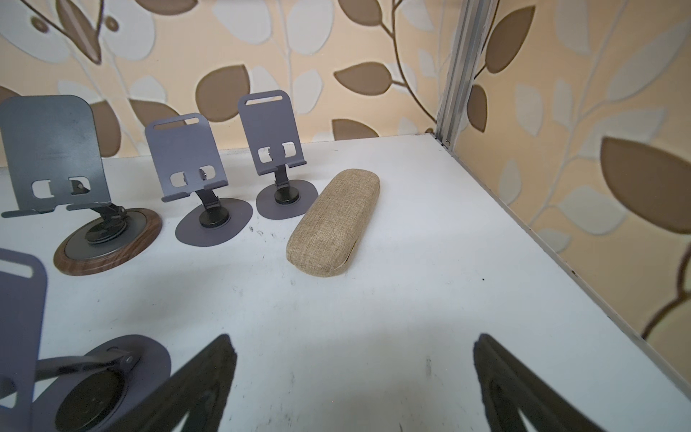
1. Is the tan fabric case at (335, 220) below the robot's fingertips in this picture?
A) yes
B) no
B)
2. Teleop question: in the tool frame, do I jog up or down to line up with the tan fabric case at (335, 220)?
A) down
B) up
A)
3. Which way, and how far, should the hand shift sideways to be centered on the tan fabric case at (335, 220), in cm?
1.8cm to the left
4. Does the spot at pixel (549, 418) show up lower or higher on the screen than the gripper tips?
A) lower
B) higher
A)
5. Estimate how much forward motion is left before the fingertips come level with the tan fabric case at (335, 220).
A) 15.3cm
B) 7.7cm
A)
